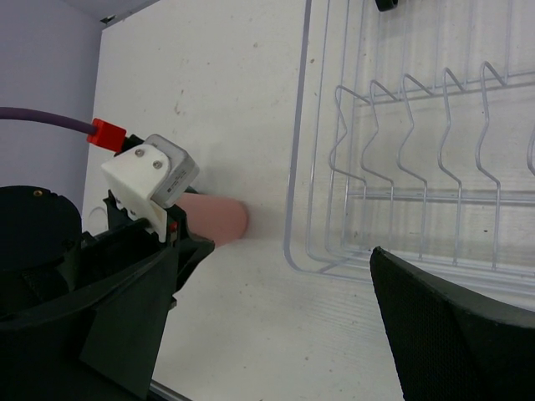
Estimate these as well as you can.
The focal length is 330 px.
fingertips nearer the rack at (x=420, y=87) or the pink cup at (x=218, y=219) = pink cup
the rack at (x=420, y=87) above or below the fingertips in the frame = above
